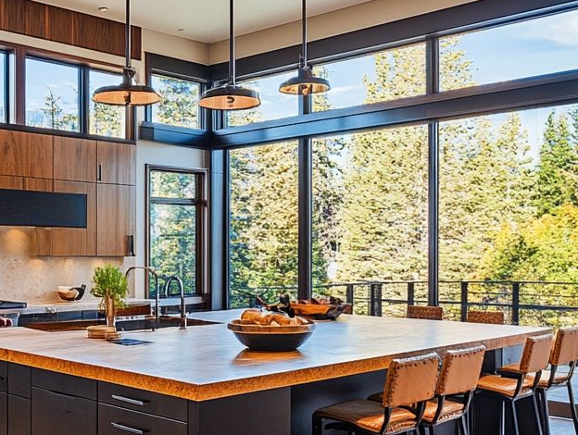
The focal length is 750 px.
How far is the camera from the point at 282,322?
3.47 meters

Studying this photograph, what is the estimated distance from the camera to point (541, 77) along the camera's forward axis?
6.37m

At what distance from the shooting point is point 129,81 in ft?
14.9

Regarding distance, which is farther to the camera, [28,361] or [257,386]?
[28,361]

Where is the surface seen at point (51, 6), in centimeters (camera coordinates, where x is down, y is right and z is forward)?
(-201, -226, 704)

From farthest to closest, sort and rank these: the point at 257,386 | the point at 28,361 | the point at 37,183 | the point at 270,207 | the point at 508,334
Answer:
the point at 270,207, the point at 37,183, the point at 508,334, the point at 28,361, the point at 257,386

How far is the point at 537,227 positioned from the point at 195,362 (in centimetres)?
416

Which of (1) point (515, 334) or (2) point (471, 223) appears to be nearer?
(1) point (515, 334)

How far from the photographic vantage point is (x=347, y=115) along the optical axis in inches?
294

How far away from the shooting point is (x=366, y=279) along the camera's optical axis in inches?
292

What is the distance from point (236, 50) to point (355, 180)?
7.26 feet

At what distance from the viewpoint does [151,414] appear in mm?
2693

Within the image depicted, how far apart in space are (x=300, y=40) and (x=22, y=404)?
552 cm

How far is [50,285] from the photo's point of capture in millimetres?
6925

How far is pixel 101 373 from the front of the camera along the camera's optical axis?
2.86 meters

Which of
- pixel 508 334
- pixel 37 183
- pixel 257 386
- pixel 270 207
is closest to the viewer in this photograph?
pixel 257 386

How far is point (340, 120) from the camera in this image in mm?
7521

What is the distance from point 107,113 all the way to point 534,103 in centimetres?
395

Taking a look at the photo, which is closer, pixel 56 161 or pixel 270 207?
pixel 56 161

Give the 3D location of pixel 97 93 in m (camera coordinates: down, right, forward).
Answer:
(-0.75, -1.15, 4.47)

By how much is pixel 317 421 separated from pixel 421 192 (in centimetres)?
409

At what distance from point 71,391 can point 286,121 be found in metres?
5.27

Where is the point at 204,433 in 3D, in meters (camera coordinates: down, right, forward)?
(0.74, -0.29, 2.54)
